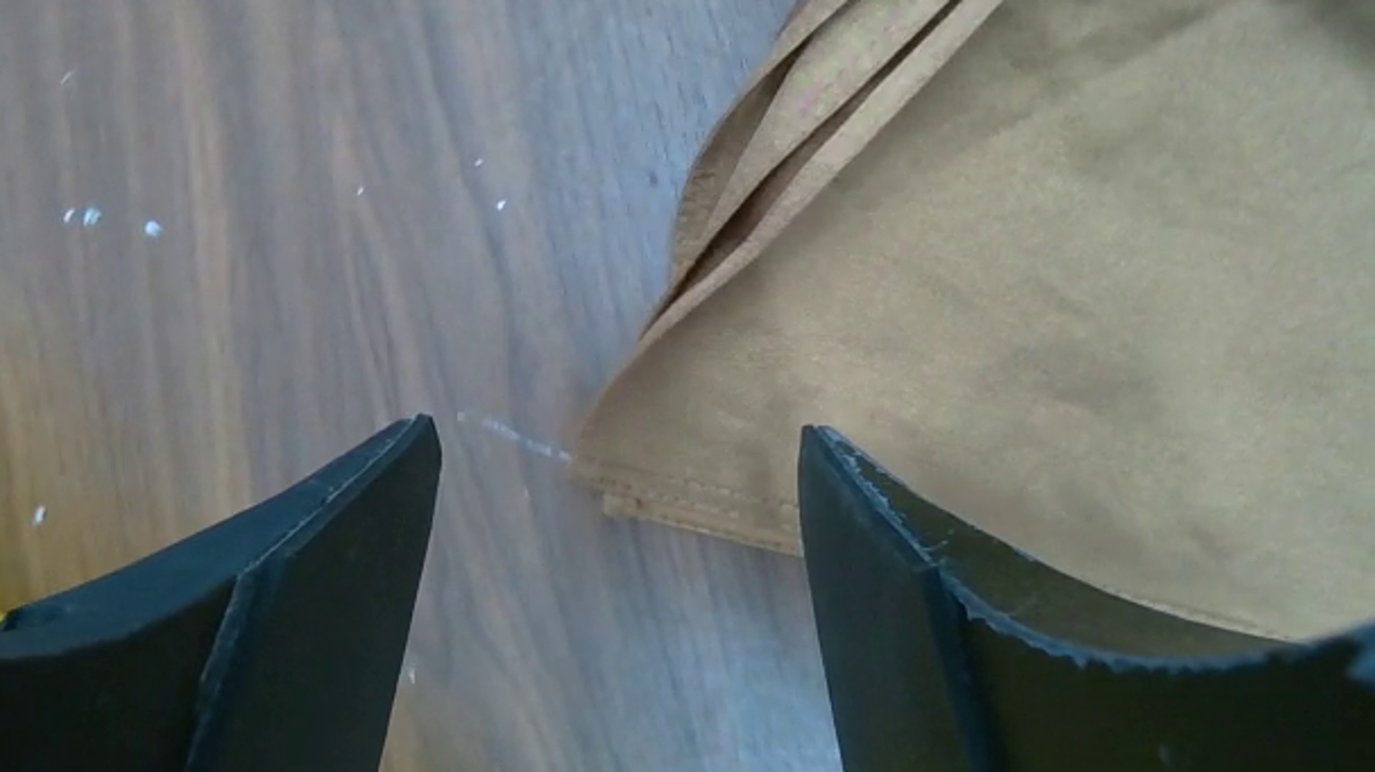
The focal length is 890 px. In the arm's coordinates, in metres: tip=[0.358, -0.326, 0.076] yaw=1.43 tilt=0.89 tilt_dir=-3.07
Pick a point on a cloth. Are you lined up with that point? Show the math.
Cloth: pixel (1025, 225)
Spot straight below the gripper: (687, 412)
Gap right in the image ~ 0.075 m
Gap up in the image ~ 0.043 m
Image right, in the arm's axes = (cos(yaw), sin(yaw)) = (cos(1.43), sin(1.43)) = (0.140, 0.990)
Image up, in the arm's axes = (-sin(yaw), cos(yaw)) = (-0.990, 0.140)
Move = gap right * image right + gap up * image up = 0.075 * (0.140, 0.990) + 0.043 * (-0.990, 0.140) = (-0.032, 0.080) m
New position = tip + move = (0.358, -0.326) + (-0.032, 0.080) = (0.326, -0.246) m
Distance to move = sqrt((-0.032)**2 + 0.080**2) = 0.086 m
Lined up (within 0.02 m)? 0.086 >= 0.02, so no
